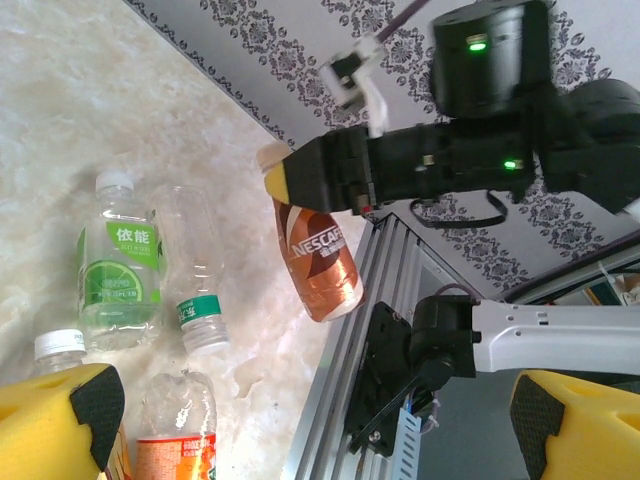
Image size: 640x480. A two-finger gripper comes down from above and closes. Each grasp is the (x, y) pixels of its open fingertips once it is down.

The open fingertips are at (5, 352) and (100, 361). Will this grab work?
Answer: Yes

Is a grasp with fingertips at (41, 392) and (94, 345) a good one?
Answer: No

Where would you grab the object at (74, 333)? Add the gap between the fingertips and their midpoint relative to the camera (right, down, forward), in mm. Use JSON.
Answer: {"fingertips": [[19, 340], [90, 369]], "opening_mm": 52, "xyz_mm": [-191, 83, 290]}

